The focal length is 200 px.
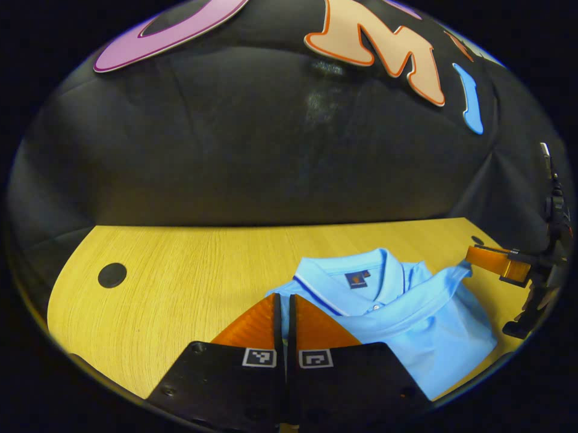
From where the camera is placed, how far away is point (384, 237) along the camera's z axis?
1.105 ft

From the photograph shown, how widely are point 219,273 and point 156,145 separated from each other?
210mm

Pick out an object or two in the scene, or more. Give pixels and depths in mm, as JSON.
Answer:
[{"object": "light blue polo shirt", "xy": [416, 313], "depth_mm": 159}, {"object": "wooden table", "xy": [193, 270], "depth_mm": 216}, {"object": "collar", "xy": [350, 273], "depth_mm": 246}]

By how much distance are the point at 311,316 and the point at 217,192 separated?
22.5 centimetres

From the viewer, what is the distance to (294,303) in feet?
0.409

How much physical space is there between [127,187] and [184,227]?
12.6 cm

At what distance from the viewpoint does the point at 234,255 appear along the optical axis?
0.834ft

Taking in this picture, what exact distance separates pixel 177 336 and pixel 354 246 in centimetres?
28.9

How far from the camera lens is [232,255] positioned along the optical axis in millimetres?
254

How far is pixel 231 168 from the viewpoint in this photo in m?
0.247

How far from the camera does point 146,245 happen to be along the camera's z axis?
9.38 inches

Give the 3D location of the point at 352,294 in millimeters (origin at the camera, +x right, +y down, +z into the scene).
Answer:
(76, 107, 204)

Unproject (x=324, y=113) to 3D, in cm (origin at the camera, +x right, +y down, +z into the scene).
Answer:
(4.8, -16.1, 22.8)

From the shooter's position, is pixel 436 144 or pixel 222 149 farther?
pixel 436 144

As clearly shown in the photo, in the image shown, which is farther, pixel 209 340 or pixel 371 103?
pixel 371 103

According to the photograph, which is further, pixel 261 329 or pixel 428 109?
pixel 428 109

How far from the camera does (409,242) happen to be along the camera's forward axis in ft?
1.073

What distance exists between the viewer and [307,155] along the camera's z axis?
0.261m
